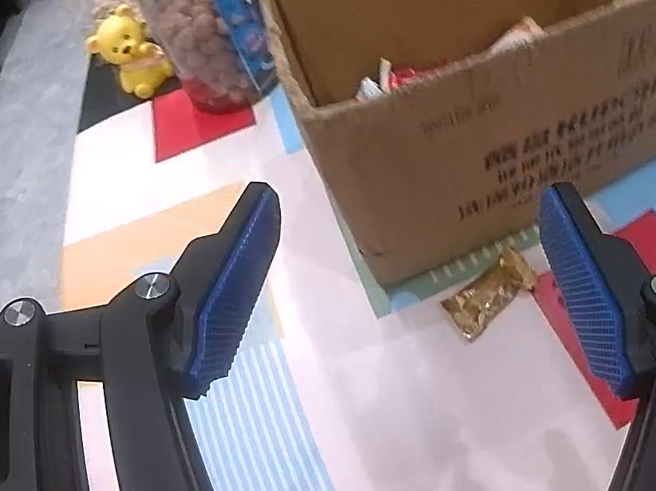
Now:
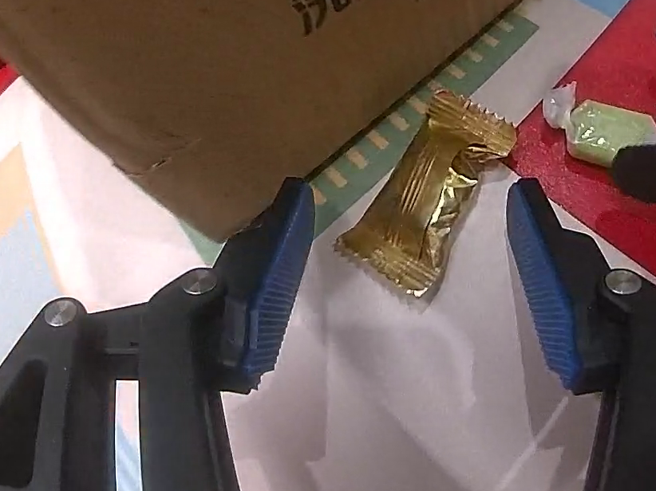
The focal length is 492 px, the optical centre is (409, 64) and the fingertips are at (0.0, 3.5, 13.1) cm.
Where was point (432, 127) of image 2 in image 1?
[501, 264]
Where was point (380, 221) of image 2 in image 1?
[462, 300]
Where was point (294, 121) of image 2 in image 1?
[437, 246]
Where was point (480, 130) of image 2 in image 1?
[522, 271]
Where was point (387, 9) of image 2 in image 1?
[498, 211]
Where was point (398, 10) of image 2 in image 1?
[503, 211]
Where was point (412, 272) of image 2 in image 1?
[468, 326]
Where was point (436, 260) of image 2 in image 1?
[481, 325]
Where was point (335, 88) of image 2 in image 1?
[461, 236]
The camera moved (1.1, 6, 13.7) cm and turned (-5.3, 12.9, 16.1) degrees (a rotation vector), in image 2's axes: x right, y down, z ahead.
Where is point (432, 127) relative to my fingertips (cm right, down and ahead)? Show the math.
Match in image 1: (501, 264)
Lens distortion: too large to triangulate
Estimated depth ≈ 13.4 cm
Right of the camera = (x - centre x) × depth / focal length = (432 - 409) × 13.4 / 492 = 0.6 cm
Down from the camera = (y - centre y) × depth / focal length = (127 - 64) × 13.4 / 492 = 1.7 cm
From the fingertips = (right, down, depth) - fingertips = (0.6, 1.7, 13.4) - (0.0, 3.5, 13.1) = (0.6, -1.8, 0.3) cm
Would closing now pinch that exact spot? maybe
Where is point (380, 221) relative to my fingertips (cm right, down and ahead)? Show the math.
Match in image 1: (462, 300)
Lens distortion: too large to triangulate
Estimated depth ≈ 12.3 cm
Right of the camera ≈ -0.8 cm
Down from the camera ≈ 4.1 cm
From the fingertips = (right, down, depth) - fingertips = (-0.8, 4.1, 12.3) - (0.0, 3.5, 13.1) = (-0.8, 0.6, -0.8) cm
Would closing now pinch that exact spot? yes
